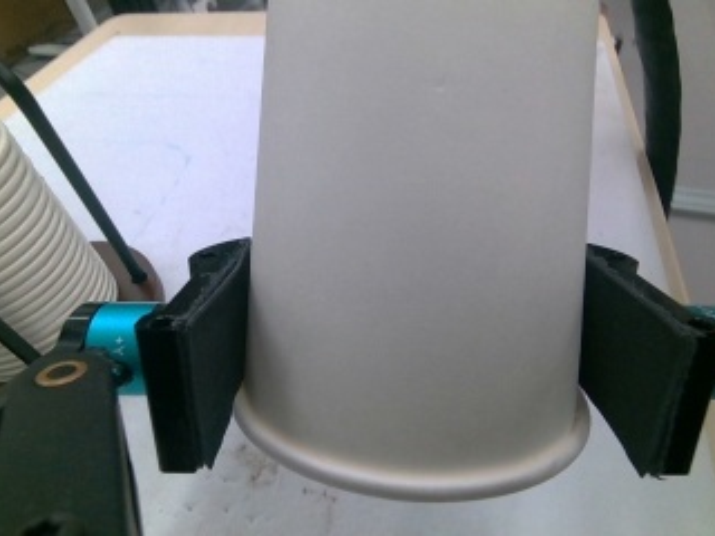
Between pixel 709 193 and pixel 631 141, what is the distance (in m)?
1.030

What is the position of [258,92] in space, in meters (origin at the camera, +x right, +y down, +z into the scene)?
(-0.085, -0.150, 0.414)

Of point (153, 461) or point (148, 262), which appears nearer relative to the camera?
point (153, 461)

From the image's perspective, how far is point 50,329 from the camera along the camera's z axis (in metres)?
0.215

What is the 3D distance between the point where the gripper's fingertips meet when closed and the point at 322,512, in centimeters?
11.5

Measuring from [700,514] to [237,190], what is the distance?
0.955ft

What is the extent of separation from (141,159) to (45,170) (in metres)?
0.074

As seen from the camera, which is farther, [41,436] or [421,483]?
[421,483]

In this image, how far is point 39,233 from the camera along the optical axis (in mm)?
201

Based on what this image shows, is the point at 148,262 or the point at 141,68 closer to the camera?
the point at 148,262

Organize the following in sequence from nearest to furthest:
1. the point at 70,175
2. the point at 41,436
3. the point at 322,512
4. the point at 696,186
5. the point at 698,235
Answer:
the point at 41,436, the point at 322,512, the point at 70,175, the point at 698,235, the point at 696,186

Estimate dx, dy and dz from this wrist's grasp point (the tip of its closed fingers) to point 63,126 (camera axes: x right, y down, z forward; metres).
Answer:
(-0.258, -0.127, 0.294)

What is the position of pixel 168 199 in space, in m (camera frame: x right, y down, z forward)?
(-0.126, -0.046, 0.326)

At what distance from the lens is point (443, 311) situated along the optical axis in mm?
71

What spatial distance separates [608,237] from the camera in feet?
0.869

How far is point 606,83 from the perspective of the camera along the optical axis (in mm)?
373

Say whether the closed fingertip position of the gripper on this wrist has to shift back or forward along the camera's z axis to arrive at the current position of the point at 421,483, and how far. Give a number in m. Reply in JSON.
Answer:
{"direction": "back", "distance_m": 0.037}

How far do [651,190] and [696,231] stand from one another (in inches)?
37.59

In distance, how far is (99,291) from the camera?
24.0 centimetres

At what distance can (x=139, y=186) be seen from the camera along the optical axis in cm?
33.9

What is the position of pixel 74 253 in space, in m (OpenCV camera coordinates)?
(-0.129, -0.007, 0.222)

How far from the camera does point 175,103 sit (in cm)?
41.5

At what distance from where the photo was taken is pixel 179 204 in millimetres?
321

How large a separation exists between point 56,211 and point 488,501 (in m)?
0.218

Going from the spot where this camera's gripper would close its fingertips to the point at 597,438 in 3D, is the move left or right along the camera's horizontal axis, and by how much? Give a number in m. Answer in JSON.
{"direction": "right", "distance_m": 0.087}

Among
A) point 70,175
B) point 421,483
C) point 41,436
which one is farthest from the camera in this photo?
point 70,175

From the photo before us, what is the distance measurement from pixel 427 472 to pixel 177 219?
10.75 inches
